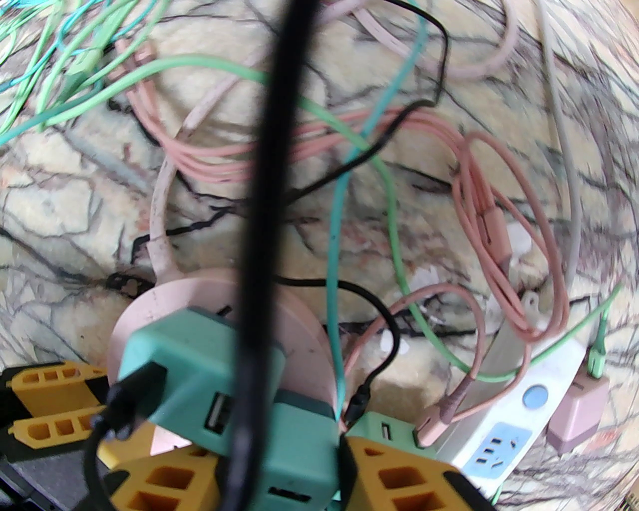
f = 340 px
Measuring the gap starting at the white power strip and ending at the gripper, which direction would the ruler point, from the camera's view, right or left?
(a) right (b) left
Answer: (b) left
If a marble started at the teal plug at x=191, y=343 and rolled straight toward the right edge of the photo, would it cross the photo's centre line?
(a) no (b) yes
Answer: (b) yes
Using clock directions with 12 straight ahead, is the white power strip nearer 3 o'clock or 9 o'clock for someone behind the camera facing the same way?
(a) 3 o'clock (b) 9 o'clock
Answer: (a) 3 o'clock
Would 'it's to the left of the pink round socket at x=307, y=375' be a correct hint for locating the teal plug in this photo?
(a) no (b) yes
Answer: (b) yes
